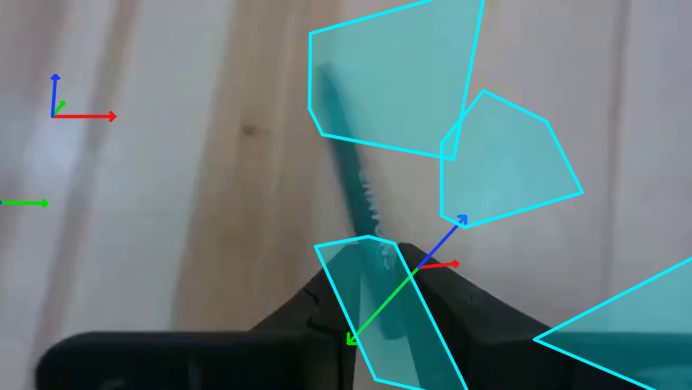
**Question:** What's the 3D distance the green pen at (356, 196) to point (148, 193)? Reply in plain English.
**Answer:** I'd say 6.8 cm.

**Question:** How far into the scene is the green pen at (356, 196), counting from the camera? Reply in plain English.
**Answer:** The depth is 11.2 cm.

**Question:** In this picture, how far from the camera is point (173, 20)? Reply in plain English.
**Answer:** Its depth is about 12.6 cm.

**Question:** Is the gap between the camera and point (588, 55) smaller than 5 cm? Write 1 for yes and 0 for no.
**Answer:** 0

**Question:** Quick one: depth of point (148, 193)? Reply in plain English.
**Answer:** 11.7 cm.

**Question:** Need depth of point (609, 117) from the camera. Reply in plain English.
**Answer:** I'd say 11.2 cm.

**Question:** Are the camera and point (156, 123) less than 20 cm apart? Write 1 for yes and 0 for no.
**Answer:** 1

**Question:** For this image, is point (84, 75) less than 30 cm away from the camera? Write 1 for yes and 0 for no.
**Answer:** 1

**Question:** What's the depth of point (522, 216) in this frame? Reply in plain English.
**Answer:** Close to 10.9 cm.

